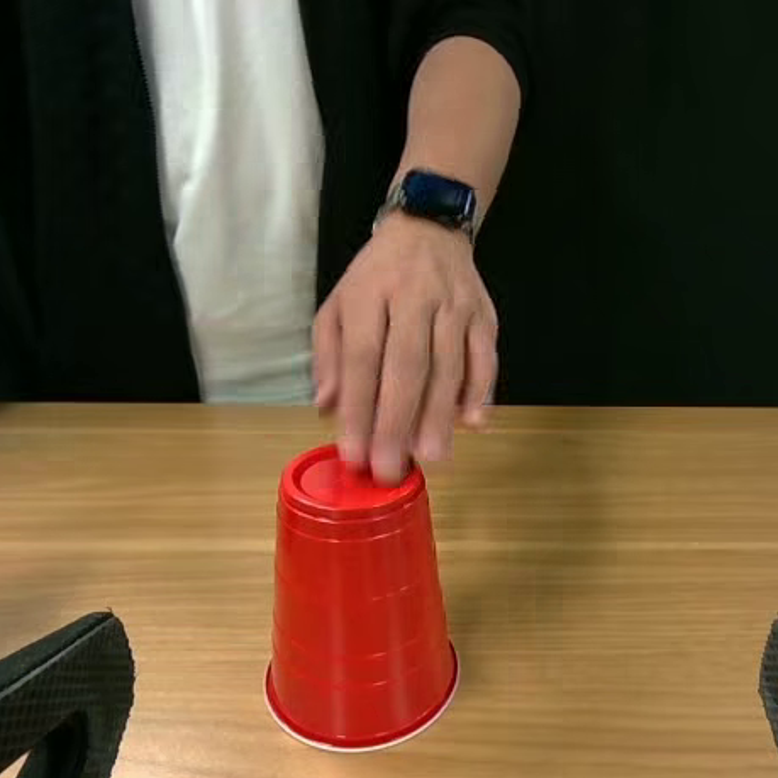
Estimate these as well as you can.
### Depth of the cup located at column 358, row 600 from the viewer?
27 centimetres

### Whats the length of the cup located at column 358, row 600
12 centimetres

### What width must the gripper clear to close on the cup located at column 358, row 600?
8 centimetres

